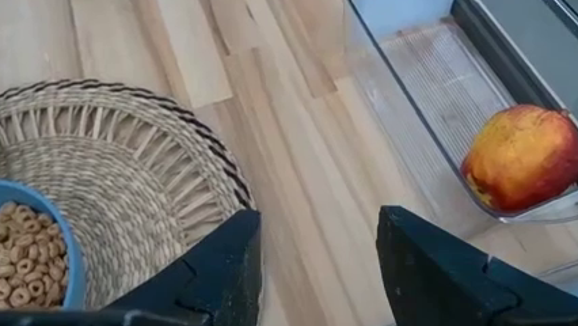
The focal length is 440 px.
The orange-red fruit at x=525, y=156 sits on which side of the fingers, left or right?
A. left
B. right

B.

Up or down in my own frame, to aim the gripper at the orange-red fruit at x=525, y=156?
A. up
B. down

B.

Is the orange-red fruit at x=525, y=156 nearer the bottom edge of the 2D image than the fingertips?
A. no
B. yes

A.

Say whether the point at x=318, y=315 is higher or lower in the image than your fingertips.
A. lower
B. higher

A.

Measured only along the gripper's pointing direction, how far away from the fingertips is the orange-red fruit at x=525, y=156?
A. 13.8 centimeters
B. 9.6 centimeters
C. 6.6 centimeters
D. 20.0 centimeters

D.

